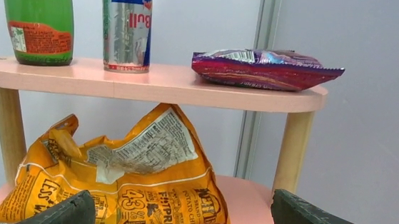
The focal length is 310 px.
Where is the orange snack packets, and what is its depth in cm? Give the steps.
Location: (122, 178)
Endpoints: (18, 168), (211, 165)
Apparent size = sqrt((211 - 18)^2 + (168 - 165)^2) = 193 px
Physical size: about 22.9 cm
Depth = focal length * physical size / apparent size = 310 * 22.9 / 193 = 36.8 cm
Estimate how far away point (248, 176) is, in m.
0.756
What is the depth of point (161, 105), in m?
0.313
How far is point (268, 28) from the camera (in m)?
0.641
